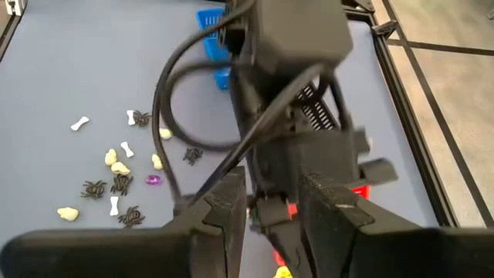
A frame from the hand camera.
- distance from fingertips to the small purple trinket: 29.4 centimeters
